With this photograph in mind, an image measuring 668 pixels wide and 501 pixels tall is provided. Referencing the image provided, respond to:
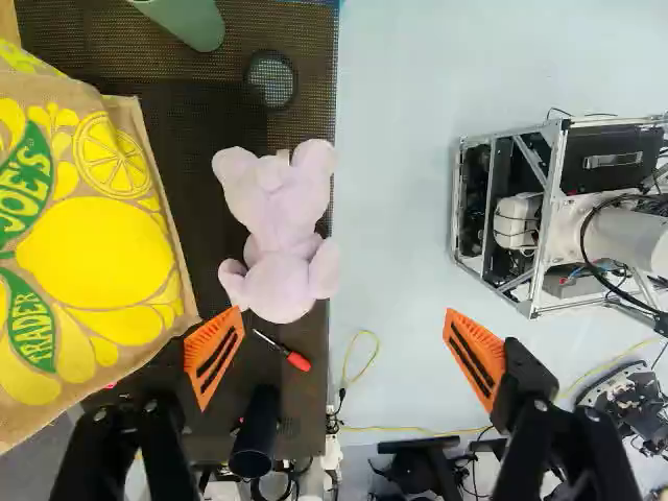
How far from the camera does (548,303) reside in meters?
0.77

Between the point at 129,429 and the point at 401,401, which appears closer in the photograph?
the point at 129,429

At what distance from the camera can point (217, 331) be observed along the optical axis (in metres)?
0.15

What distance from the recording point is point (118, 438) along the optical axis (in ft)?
0.33

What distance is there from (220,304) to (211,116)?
359 mm

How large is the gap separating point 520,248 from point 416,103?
686mm

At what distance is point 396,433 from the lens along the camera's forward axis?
1.69 m

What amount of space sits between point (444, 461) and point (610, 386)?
1234 millimetres

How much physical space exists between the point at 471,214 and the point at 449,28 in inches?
27.90

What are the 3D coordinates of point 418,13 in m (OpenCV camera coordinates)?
(0.282, -0.915, 0.895)

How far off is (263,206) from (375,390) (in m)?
1.50

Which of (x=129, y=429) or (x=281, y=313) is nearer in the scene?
(x=129, y=429)

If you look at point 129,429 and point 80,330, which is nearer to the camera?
point 129,429

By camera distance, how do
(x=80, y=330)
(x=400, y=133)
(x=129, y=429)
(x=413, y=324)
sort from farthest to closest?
(x=413, y=324) > (x=400, y=133) > (x=80, y=330) > (x=129, y=429)

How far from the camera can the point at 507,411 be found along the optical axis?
11.1cm

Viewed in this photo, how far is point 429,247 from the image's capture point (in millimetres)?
1209

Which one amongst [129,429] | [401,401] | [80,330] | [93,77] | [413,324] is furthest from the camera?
[401,401]

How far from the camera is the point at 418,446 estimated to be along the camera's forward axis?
1.69 metres

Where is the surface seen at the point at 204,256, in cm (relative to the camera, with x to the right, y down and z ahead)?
(-27.2, -0.9, 49.3)

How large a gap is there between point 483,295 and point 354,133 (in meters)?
1.05

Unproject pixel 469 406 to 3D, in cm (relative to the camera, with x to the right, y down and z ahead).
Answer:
(84.7, 96.9, 163.9)

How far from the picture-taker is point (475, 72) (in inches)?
38.21

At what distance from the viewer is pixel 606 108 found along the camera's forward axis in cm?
103.8
